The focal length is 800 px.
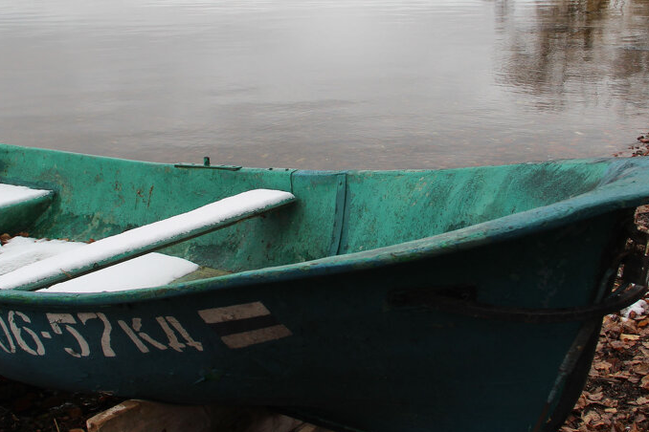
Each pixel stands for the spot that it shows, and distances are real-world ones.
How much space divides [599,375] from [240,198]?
6.72ft

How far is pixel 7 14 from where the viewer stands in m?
20.9

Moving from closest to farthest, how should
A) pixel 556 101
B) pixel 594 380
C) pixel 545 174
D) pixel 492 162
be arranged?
1. pixel 545 174
2. pixel 594 380
3. pixel 492 162
4. pixel 556 101

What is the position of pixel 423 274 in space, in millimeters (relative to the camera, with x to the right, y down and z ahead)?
(327, 192, 2643)

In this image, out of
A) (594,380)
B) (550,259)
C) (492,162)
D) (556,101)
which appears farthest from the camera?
(556,101)

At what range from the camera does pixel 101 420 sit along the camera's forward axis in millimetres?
3049

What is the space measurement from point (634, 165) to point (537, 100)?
890 cm

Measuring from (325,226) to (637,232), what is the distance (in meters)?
1.96

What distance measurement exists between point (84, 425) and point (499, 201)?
2419 millimetres

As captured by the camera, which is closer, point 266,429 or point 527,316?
point 527,316

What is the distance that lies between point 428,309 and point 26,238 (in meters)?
3.83

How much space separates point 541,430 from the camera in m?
2.97

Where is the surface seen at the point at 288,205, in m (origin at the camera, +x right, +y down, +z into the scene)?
(-0.20, -0.06, 4.44)

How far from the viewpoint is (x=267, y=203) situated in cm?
425

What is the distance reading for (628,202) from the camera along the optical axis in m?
2.29

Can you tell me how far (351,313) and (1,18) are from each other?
66.2ft

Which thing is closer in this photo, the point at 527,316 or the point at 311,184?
the point at 527,316

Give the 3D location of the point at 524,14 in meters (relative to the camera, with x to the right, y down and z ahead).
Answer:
(4.86, -4.91, 19.06)

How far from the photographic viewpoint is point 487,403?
2.99m

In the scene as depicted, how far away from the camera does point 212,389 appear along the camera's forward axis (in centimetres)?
313

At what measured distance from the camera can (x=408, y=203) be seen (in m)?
3.91

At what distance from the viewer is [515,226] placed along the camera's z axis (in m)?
2.38
